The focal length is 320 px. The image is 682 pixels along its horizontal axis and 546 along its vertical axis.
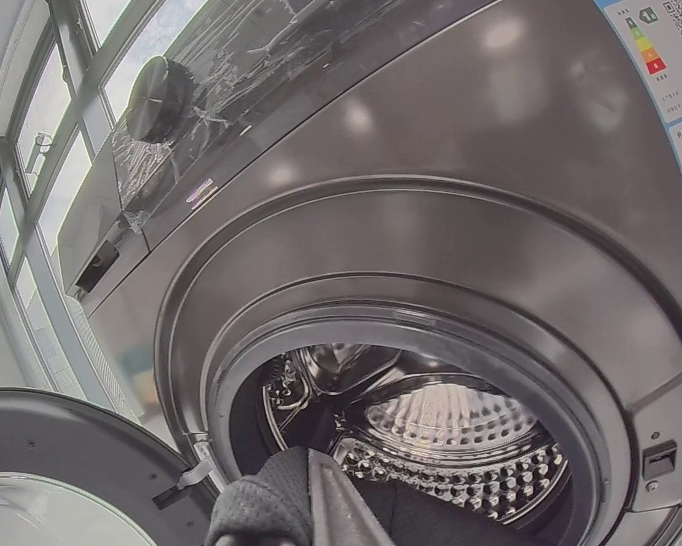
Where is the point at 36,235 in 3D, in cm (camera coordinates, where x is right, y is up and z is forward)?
(-248.0, 33.6, 189.4)

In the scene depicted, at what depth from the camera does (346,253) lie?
175mm

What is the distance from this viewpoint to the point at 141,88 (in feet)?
0.572

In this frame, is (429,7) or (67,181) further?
(67,181)

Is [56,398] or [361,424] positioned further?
[361,424]

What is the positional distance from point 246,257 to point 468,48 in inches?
6.58

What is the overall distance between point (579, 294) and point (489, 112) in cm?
9.1

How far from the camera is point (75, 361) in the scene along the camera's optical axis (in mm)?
1903

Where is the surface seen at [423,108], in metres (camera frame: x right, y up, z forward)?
(0.038, 0.073, 0.133)

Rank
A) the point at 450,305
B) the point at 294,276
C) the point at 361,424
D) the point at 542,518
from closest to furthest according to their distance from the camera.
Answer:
1. the point at 450,305
2. the point at 294,276
3. the point at 542,518
4. the point at 361,424

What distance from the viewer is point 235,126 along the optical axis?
16.5 centimetres

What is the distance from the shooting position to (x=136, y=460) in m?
0.243

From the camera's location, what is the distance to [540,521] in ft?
0.709

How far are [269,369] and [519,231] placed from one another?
0.240m

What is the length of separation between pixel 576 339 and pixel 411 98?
0.138 meters

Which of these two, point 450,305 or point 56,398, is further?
point 56,398

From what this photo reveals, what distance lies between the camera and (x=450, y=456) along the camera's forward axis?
0.476 metres

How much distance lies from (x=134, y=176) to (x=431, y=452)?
0.559 m

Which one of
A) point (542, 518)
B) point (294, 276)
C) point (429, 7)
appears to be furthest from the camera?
point (542, 518)

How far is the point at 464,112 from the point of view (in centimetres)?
12.7

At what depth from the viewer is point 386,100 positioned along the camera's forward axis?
137mm

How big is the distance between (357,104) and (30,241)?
3096mm

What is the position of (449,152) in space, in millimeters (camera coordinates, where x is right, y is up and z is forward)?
(49, 53, 135)
